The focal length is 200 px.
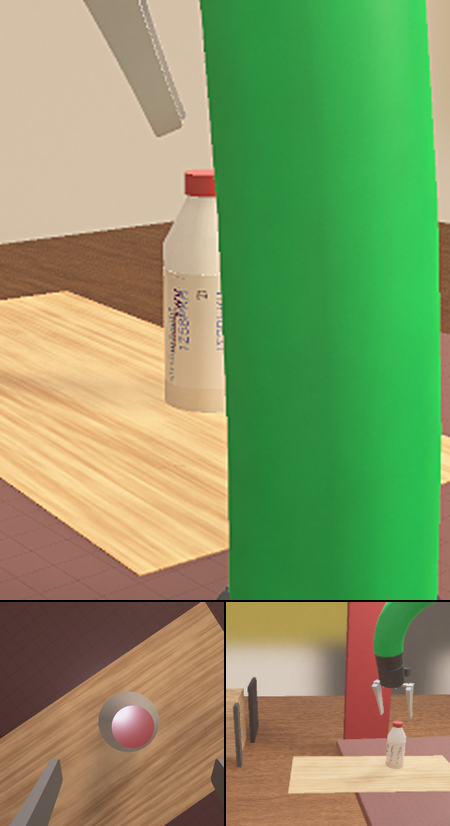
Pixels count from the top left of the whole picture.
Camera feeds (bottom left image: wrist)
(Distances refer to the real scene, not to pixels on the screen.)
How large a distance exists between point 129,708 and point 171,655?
0.175m

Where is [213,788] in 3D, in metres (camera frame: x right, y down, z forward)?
(0.149, 0.110, 0.284)

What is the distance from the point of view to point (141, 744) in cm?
14.0

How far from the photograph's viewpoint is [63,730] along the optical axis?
0.285m

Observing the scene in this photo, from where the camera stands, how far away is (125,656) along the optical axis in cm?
27.9

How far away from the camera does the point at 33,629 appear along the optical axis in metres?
0.281

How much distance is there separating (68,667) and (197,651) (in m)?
0.183

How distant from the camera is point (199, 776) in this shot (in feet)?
0.932

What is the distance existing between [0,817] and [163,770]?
239 mm

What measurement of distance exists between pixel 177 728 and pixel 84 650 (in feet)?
0.559

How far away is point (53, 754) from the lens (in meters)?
0.287

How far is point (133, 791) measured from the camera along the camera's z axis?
0.940 feet

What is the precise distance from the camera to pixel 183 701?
0.280 meters

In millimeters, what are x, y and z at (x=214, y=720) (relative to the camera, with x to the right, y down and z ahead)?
(149, 10, 280)
